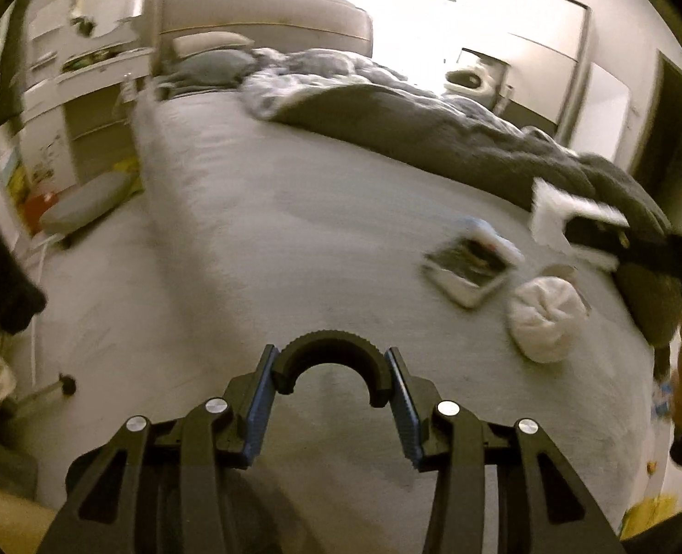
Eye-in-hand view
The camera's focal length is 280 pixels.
> Could you estimate how far the point at 165,409 is from the camera (centimeters)?
In this image, the depth of the point at 165,409 is roughly 46.5 cm.
> Order the point at 524,242 and the point at 498,355 by distance to the camera: which is closest?
Between the point at 524,242 and the point at 498,355, the lens is nearest to the point at 498,355.
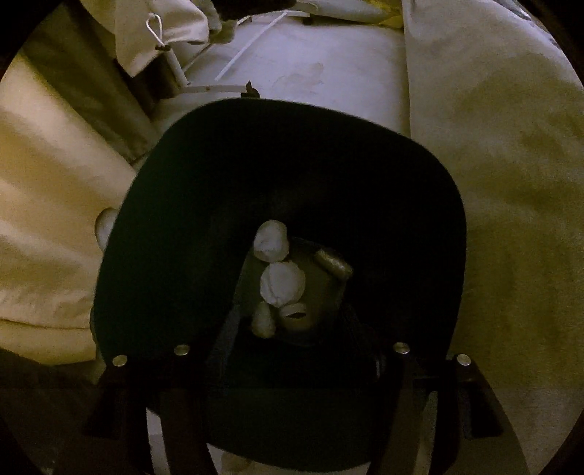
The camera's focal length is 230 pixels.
> Could you estimate how far the point at 392,75 is from the camera (centimeters)?
In this image, the depth of the point at 392,75 is roughly 50.3 cm.
> Order the point at 294,130 and the point at 318,185 by distance to the camera: which is closest?
Between the point at 294,130 and the point at 318,185, the lens is nearest to the point at 294,130.
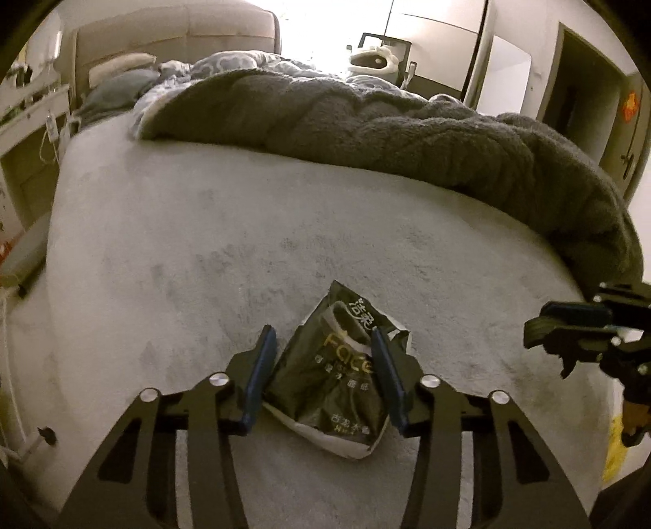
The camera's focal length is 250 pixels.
> Could you estimate how far the point at 485,231 is from the camera (centimeters)?
In this image, the depth of the point at 485,231 is roughly 21.7 cm.
> Order the point at 244,476 and the point at 151,184 by distance to the camera: which is closest?
Between the point at 244,476 and the point at 151,184, the lens is nearest to the point at 244,476.
